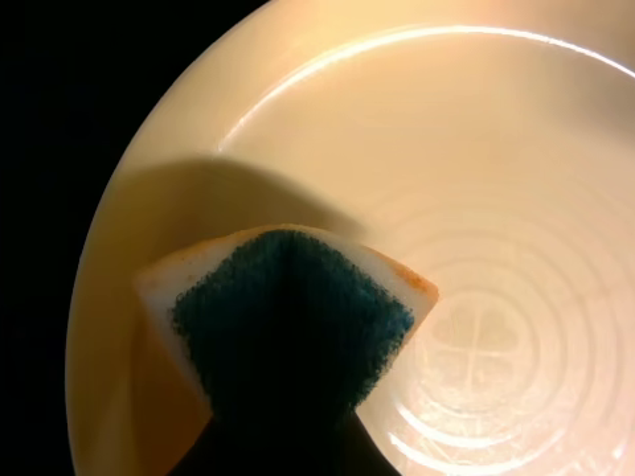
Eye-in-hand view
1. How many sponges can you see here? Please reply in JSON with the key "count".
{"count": 1}
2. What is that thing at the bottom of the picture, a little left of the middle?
It's a sponge with a dark green scrubbing layer and a pale edge.
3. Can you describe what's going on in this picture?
A sponge with a dark green scrubbing side is held over a round, cream-coloured plate. The plate is shiny, with faint rings near its middle, and everything around it is black. The sponge casts a shadow on the plate.
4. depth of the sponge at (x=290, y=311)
67 mm
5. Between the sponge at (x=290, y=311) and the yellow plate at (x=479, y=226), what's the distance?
63 mm
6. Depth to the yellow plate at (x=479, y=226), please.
110 mm
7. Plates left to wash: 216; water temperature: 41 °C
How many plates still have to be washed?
There are 216 plates left to wash.
